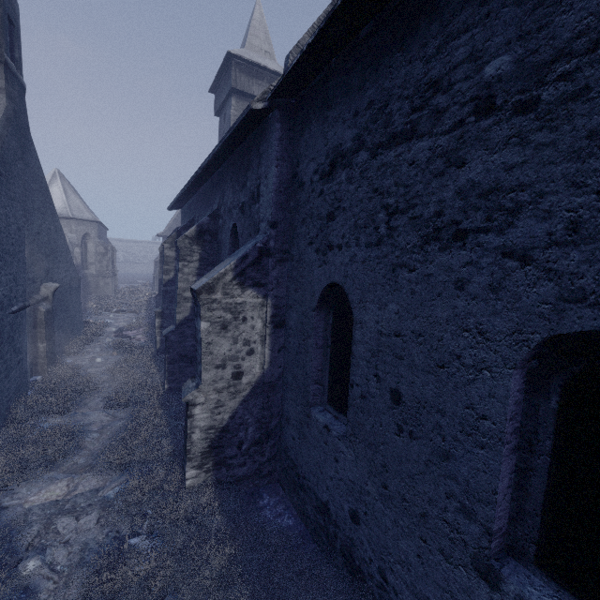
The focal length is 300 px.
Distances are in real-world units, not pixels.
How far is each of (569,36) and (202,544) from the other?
6.63 m

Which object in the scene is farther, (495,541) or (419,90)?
(419,90)

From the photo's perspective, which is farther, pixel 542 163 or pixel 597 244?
pixel 542 163

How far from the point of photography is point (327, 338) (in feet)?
15.9

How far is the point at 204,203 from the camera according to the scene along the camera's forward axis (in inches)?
424

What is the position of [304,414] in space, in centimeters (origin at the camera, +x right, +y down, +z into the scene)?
(7, 197, 514)

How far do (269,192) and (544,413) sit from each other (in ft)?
16.0

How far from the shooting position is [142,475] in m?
5.71

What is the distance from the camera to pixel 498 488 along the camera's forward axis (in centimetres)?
236

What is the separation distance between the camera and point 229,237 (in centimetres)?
790

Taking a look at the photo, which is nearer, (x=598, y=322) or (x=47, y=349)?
(x=598, y=322)

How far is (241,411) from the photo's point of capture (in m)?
5.66

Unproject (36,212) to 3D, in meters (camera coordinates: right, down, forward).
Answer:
(-9.06, -3.01, 10.30)

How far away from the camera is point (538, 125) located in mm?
2088

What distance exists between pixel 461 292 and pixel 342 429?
2.71 m

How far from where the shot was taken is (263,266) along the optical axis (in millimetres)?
5504

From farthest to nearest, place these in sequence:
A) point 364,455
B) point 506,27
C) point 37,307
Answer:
point 37,307
point 364,455
point 506,27

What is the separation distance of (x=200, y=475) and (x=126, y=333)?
13794 mm

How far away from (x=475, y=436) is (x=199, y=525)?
15.3ft

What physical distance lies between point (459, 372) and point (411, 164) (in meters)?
2.08

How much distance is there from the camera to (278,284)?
18.5 feet

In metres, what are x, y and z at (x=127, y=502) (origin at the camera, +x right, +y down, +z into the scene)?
(-2.91, 3.44, 5.08)

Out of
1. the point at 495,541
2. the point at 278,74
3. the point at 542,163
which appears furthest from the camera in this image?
the point at 278,74
